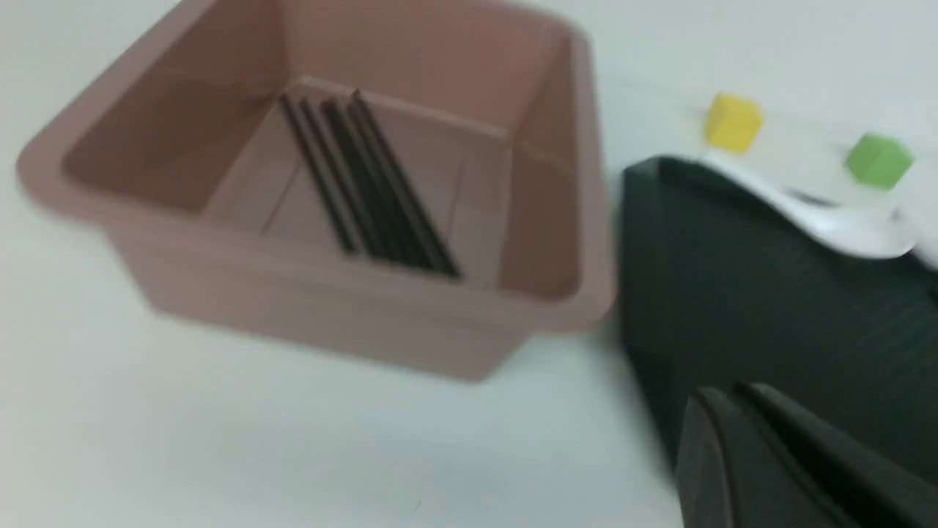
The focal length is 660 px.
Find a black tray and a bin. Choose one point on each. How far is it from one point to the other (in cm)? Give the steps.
Black tray: pixel (769, 308), depth ≈ 42.4 cm
Bin: pixel (352, 322), depth ≈ 27.4 cm
Difference in the image plane ≈ 24.0 cm
Depth difference = 42.4 − 27.4 = 15.0 cm
Distance = √(difference in the image plane² + depth difference²) = √(24.0² + 15.0²) = 28.3 cm
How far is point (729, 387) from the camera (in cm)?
36.1
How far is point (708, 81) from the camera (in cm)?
63.1
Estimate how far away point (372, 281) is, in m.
0.234
